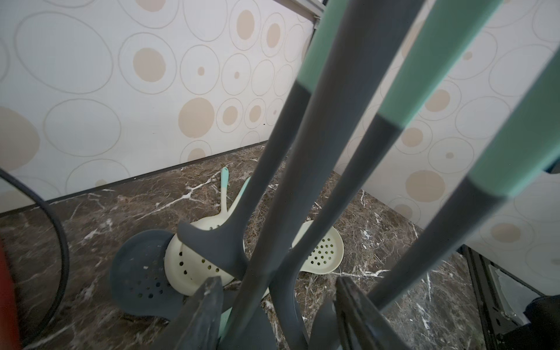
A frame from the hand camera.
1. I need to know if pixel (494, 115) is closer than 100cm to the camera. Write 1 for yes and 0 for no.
1
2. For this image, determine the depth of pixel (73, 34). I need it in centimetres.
28.7cm
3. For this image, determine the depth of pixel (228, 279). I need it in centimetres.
29.7cm
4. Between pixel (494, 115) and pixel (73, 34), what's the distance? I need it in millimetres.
896mm
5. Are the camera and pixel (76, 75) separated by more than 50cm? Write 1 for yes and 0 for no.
0
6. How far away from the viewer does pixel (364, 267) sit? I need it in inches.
16.7in
